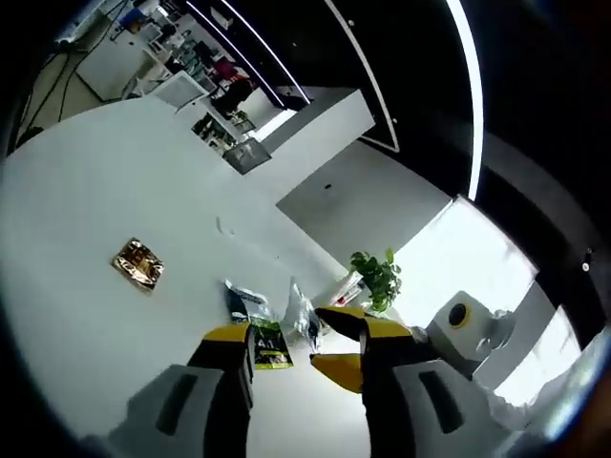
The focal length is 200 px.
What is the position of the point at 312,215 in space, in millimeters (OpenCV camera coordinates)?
(64, -248, 3534)

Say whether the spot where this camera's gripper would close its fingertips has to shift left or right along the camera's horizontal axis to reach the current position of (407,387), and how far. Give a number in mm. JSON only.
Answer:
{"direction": "right", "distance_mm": 33}

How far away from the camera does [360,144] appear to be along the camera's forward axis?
12.779ft

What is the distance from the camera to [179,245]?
28.2cm

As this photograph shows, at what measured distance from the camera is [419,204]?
267.5 cm

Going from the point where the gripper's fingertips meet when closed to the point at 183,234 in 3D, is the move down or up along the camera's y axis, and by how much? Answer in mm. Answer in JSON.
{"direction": "up", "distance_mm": 41}

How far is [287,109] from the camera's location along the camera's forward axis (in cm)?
539.2

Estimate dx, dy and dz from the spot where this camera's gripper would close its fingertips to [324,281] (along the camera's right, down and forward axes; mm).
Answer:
(72, 190, 772)

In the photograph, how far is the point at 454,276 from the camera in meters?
2.00

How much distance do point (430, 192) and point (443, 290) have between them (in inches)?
59.14

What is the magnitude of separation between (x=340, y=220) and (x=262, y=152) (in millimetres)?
1690

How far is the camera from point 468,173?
2.17m

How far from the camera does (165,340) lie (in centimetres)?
15.3

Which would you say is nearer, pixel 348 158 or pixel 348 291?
pixel 348 291

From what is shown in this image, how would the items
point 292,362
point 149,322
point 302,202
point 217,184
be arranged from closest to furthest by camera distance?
point 149,322, point 292,362, point 217,184, point 302,202

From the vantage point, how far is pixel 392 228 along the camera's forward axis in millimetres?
2721

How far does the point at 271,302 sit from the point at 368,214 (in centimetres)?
283.1

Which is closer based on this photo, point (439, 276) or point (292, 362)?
point (292, 362)

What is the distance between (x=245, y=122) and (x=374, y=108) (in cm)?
235.7

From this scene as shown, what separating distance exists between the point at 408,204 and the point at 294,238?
7.813 feet

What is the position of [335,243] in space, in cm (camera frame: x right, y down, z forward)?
(40.6, 22.2, 305.5)

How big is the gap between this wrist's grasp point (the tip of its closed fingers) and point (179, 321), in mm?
179

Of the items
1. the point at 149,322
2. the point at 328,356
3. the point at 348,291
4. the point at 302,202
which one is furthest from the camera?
the point at 302,202

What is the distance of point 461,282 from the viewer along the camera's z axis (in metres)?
1.90

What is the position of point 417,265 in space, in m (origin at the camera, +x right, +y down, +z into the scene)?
(1.437, 0.483, 2.355)

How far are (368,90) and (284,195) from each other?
226.8 cm

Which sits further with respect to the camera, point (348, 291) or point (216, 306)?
point (348, 291)
